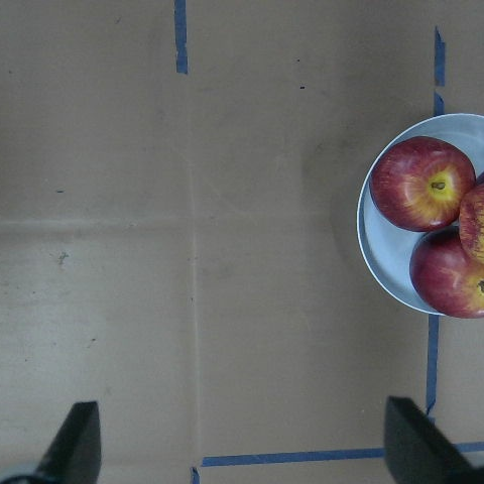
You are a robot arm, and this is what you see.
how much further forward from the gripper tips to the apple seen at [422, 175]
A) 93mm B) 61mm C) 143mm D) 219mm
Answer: D) 219mm
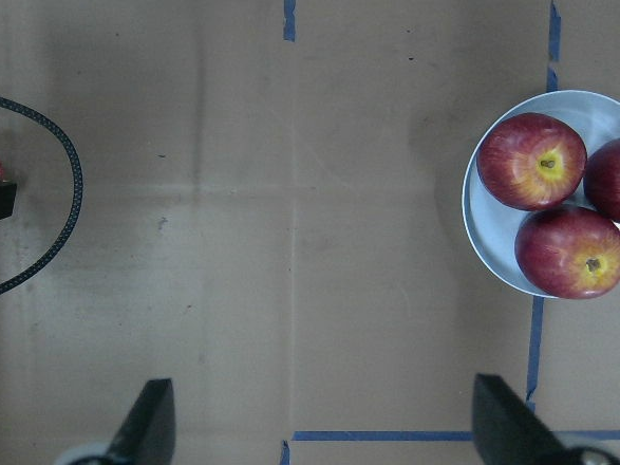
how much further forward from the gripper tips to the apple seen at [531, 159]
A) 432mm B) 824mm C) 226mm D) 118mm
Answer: C) 226mm
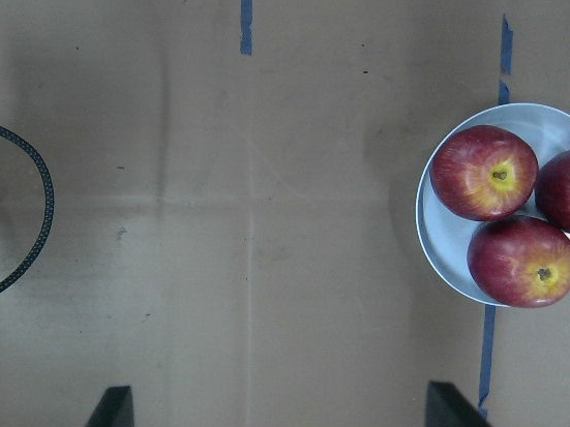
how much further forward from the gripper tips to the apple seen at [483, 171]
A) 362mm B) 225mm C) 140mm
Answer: B) 225mm
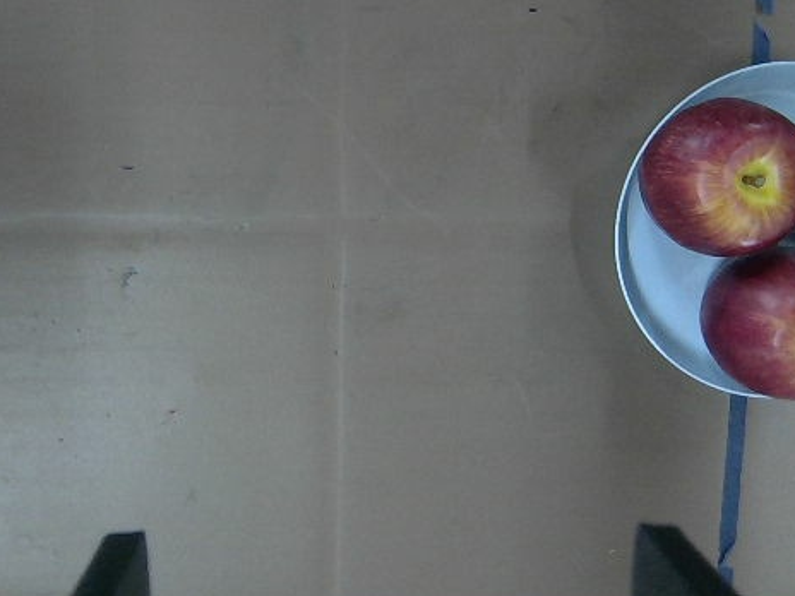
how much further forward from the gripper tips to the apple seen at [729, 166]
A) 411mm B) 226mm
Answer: B) 226mm
